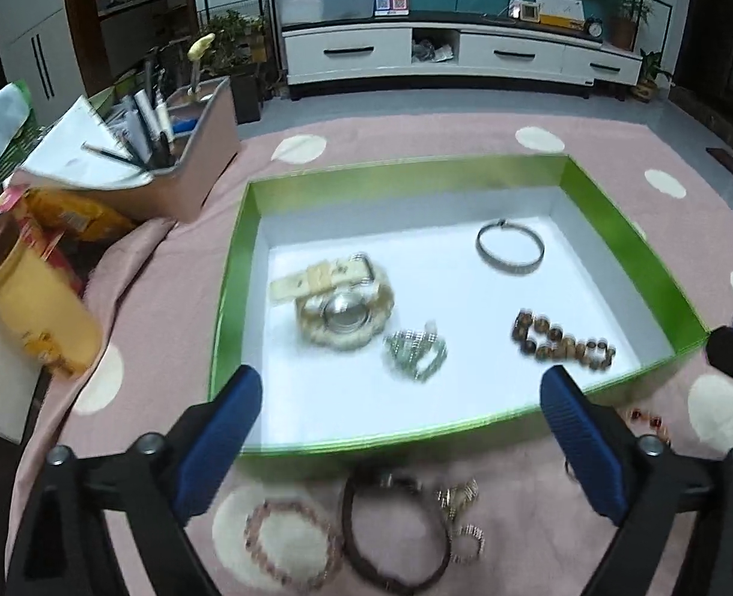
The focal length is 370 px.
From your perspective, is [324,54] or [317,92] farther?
[317,92]

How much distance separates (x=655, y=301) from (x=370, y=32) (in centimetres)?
169.5

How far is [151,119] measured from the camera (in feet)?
1.032

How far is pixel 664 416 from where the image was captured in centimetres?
19.2

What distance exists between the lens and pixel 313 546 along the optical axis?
173mm

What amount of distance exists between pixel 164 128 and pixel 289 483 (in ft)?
1.163

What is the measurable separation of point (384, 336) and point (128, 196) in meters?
0.288

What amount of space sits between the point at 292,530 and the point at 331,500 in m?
0.030

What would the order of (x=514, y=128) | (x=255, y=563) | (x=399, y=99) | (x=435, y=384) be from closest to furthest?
(x=255, y=563), (x=435, y=384), (x=514, y=128), (x=399, y=99)

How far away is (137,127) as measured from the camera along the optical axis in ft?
1.027

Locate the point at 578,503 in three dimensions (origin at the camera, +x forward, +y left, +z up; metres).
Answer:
(0.170, -0.123, -0.128)

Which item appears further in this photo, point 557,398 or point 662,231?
point 662,231

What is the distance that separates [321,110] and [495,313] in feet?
5.205

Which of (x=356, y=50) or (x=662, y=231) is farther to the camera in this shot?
(x=356, y=50)

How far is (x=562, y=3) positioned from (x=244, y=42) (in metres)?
1.799

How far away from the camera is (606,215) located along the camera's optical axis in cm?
23.8

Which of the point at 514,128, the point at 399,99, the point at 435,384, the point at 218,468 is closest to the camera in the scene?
the point at 218,468

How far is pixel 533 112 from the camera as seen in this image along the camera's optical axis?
4.874ft

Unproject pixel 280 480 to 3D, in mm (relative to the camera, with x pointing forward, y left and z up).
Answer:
(187, 50, -103)

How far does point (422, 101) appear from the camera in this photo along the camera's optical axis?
1549 millimetres

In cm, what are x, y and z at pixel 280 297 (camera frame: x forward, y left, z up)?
(21.7, 5.1, 0.0)

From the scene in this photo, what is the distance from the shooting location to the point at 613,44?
4.848ft

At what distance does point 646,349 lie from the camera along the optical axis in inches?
8.21
